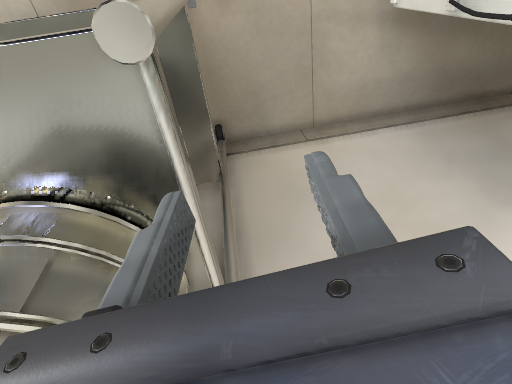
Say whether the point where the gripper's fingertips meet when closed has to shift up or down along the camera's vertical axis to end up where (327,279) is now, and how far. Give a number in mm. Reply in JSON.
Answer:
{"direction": "down", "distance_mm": 19}

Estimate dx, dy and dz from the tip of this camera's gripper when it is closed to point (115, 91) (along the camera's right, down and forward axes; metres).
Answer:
(-0.112, -0.082, 0.103)

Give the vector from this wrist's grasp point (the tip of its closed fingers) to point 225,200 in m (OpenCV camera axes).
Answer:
(-0.070, 0.022, 0.605)

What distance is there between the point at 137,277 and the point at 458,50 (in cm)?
129.5

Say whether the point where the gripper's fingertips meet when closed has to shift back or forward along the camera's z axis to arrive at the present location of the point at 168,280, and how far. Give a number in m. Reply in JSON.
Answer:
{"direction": "back", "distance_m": 0.041}

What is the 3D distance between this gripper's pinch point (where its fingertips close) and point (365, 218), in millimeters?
73

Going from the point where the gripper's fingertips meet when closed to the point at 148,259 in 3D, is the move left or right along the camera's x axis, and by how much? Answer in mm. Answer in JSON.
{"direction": "left", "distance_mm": 34}

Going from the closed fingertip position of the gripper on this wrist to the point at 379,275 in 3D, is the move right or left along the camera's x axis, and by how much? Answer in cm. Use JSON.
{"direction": "right", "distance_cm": 2.8}

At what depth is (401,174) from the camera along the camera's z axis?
2.781 feet

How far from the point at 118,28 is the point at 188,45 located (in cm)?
54.4

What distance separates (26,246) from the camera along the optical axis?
256 mm

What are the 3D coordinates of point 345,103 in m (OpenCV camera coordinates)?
(0.318, -0.315, 1.104)

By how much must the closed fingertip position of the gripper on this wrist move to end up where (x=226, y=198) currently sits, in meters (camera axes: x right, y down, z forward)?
(-0.068, 0.017, 0.612)

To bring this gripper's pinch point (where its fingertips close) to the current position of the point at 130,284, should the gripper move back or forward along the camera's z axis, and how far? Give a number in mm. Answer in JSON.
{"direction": "back", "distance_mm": 57}

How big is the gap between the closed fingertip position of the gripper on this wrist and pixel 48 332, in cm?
10.0

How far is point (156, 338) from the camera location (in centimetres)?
6.2

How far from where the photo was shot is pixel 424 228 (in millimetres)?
676

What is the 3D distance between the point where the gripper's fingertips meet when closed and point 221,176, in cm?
70.8

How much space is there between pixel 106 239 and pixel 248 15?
841mm

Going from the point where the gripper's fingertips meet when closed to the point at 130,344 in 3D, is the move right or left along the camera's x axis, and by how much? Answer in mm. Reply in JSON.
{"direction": "left", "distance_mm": 21}
